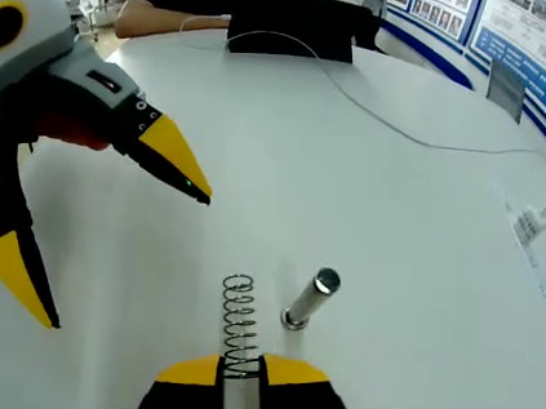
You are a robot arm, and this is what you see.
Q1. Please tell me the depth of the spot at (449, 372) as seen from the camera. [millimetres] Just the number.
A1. 135

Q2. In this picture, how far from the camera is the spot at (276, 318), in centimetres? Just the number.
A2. 14.7

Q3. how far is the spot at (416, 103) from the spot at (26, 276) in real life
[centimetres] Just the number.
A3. 50.8

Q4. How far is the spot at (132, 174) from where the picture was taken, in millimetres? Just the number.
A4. 198

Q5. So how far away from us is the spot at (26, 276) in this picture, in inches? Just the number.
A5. 3.1

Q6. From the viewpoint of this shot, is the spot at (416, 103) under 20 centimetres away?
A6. nope

